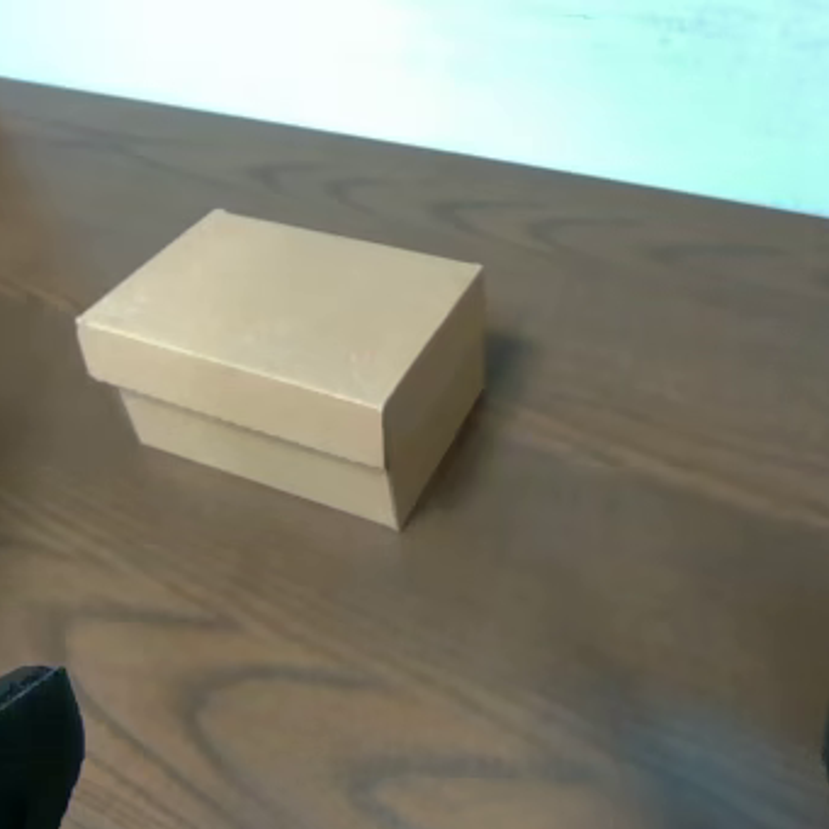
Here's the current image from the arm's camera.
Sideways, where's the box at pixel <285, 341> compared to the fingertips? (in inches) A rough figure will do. 4 inches to the left
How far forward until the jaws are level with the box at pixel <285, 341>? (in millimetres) 333 millimetres
